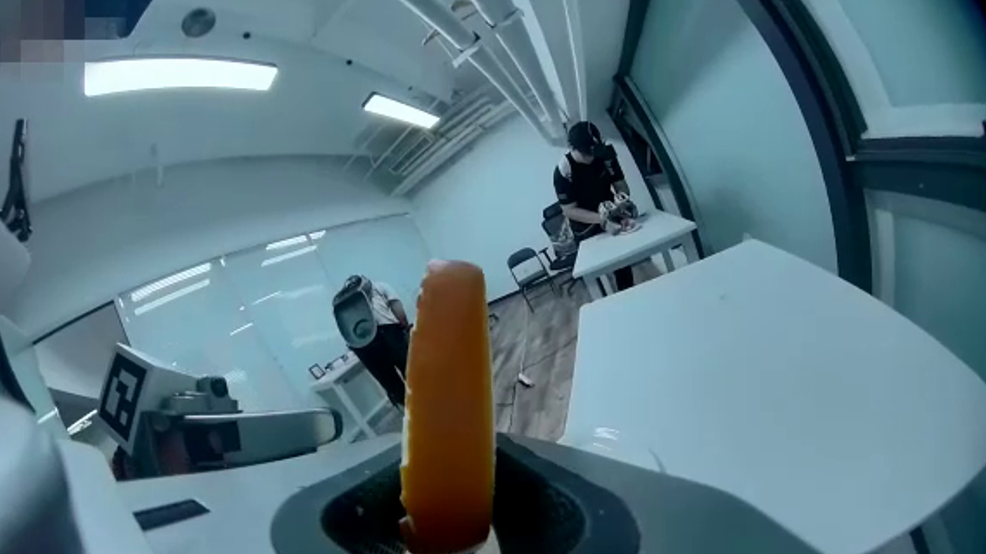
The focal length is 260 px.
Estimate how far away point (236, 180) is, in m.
2.280
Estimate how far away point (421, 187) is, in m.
4.329
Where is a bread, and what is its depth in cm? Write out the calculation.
Location: (448, 400)
Edges: (404, 408), (494, 410)
Size in pixels = sqrt((494 - 404)^2 + (410 - 408)^2) = 90 px
Actual size: about 2.5 cm
Distance = focal length * actual size / size in pixels = 260 * 2.5 / 90 = 7.2 cm
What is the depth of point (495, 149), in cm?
355.9
